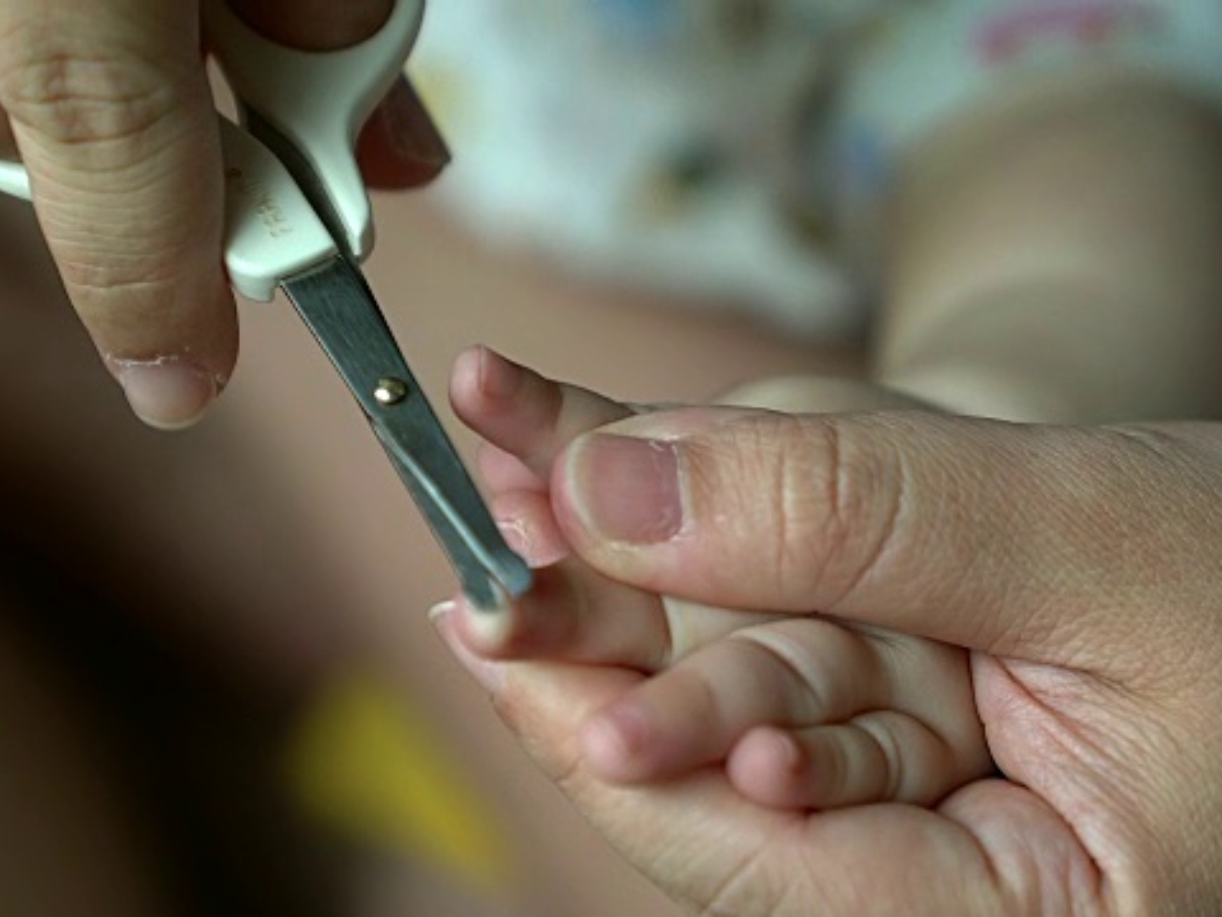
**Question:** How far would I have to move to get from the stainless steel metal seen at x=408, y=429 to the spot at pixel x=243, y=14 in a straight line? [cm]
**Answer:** 6.2 centimetres or so.

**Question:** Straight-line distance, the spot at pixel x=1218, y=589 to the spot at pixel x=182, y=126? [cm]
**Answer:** Looks like 11.3 centimetres.

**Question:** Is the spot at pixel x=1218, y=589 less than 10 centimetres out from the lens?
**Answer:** No.

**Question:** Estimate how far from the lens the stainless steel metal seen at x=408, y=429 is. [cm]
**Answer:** Roughly 27.6 centimetres.

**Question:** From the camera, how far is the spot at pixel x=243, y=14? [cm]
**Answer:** Roughly 31.3 centimetres from the viewpoint.

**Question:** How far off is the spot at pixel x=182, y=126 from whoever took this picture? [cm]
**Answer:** I'd say 28.7 centimetres.

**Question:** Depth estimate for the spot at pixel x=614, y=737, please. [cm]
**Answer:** Approximately 26.2 centimetres.

